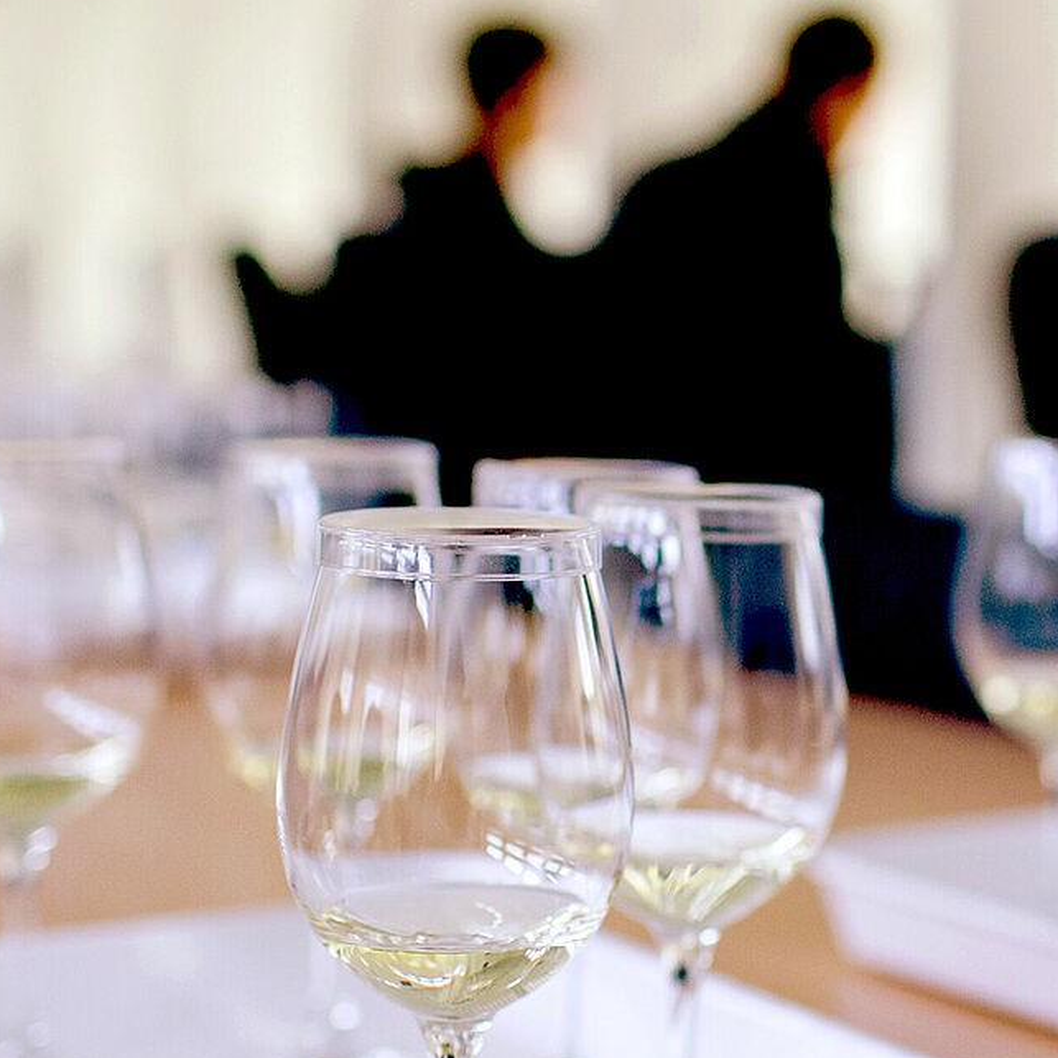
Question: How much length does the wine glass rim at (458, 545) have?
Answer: 5.7 cm

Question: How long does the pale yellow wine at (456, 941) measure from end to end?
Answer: 5.7 cm

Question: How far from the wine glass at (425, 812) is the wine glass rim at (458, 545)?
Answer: 5.5 cm

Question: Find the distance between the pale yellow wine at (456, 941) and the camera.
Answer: 66.9 cm

